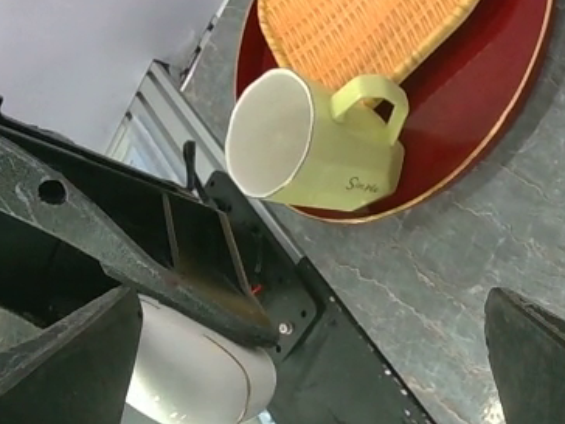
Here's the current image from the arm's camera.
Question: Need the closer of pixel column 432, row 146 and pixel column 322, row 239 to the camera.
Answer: pixel column 432, row 146

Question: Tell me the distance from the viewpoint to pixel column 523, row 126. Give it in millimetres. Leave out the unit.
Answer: 383

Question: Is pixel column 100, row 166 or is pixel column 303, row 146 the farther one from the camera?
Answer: pixel column 303, row 146

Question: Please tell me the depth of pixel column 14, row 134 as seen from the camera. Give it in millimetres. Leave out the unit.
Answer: 198

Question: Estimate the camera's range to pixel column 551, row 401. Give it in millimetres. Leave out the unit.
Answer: 104

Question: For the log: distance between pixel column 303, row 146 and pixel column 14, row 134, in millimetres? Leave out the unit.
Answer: 205

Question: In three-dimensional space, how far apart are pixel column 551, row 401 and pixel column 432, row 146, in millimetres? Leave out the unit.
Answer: 338

